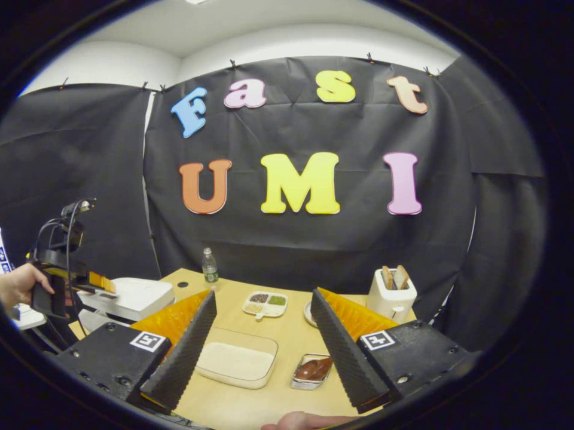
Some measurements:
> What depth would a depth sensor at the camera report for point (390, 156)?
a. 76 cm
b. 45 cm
a
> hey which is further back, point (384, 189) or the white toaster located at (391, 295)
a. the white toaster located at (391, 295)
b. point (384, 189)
b
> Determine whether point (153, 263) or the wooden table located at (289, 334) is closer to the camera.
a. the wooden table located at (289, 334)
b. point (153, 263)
a
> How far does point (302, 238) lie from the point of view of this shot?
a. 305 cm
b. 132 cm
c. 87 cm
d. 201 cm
c
